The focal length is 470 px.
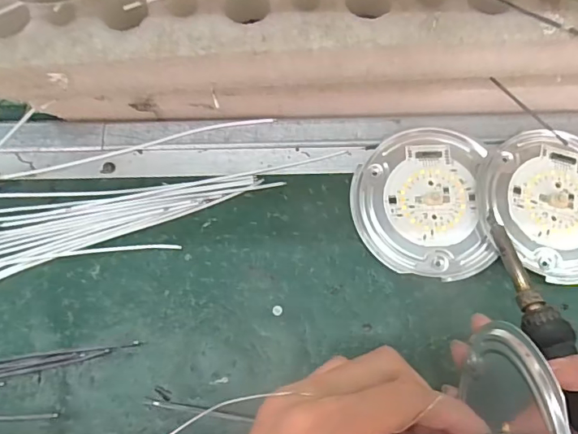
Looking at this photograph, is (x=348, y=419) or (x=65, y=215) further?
(x=65, y=215)

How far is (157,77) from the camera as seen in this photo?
286 millimetres

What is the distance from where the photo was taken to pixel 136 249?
318 millimetres

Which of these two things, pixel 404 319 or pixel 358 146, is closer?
pixel 404 319

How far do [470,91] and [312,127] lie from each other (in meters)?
0.109

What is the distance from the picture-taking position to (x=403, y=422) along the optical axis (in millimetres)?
178

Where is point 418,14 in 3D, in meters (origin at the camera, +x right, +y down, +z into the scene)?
(0.073, -0.114, 0.262)

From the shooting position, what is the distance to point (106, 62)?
0.273 metres

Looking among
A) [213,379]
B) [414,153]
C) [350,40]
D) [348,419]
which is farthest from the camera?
[414,153]

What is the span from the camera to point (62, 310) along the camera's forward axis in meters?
0.306

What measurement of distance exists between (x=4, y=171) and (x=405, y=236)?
0.275m

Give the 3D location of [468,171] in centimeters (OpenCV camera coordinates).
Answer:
(12.1, -3.0, 31.1)

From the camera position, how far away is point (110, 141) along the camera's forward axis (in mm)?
340

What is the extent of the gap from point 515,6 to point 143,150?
0.254m

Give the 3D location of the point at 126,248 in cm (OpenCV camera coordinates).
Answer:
(-10.6, 2.0, 31.8)

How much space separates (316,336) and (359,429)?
0.123 metres

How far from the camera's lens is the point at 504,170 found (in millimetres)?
308

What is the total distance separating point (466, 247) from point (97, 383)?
24.3 cm

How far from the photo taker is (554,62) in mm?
275

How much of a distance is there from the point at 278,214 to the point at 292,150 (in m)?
0.047

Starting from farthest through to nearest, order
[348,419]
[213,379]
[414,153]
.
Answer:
[414,153], [213,379], [348,419]

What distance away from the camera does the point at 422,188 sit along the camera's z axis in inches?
12.23
